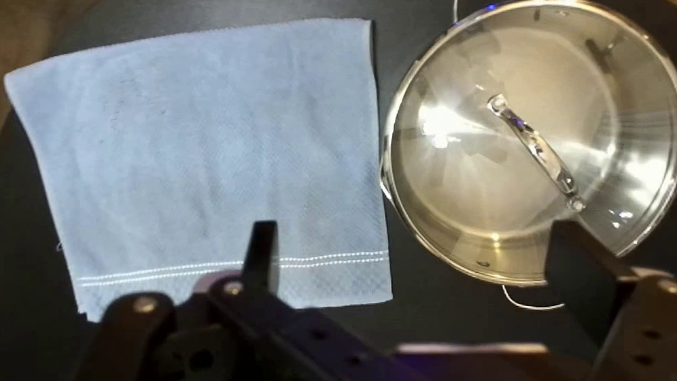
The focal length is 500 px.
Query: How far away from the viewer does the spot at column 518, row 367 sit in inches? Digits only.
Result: 4
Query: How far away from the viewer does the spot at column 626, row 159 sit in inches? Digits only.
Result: 20
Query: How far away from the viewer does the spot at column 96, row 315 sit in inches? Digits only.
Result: 25
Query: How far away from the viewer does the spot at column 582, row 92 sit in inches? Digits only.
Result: 21
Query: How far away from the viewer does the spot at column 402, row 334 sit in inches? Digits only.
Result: 24
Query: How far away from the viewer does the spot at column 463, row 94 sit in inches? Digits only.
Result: 21
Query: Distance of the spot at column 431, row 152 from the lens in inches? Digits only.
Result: 22
